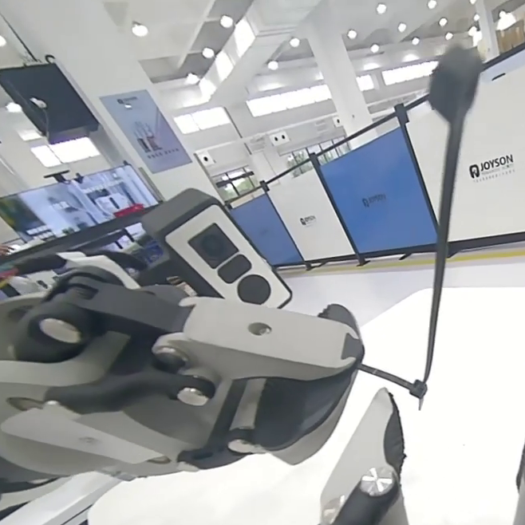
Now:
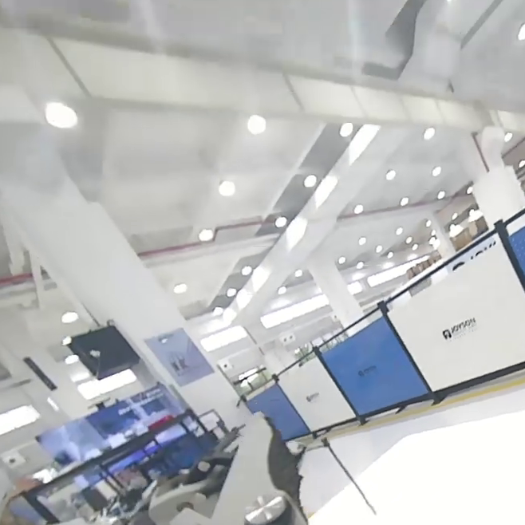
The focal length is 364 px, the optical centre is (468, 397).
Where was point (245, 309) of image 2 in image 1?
[226, 83]
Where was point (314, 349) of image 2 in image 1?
[311, 158]
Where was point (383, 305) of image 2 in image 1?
[402, 110]
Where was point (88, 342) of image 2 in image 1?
[26, 84]
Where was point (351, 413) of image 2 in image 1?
[350, 249]
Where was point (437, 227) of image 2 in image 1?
[483, 10]
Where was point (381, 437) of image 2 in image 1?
[384, 286]
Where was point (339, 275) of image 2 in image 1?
[347, 58]
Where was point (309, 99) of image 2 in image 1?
out of view
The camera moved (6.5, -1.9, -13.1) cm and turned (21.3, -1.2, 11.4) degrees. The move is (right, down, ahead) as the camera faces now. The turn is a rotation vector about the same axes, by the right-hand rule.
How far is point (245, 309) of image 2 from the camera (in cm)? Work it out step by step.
Same point in image 1: (226, 83)
Lens distortion: too large to triangulate
Depth ~ 569.4 cm
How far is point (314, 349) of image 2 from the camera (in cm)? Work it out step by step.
Same point in image 1: (311, 158)
Lens distortion: too large to triangulate
Depth ~ 390.5 cm
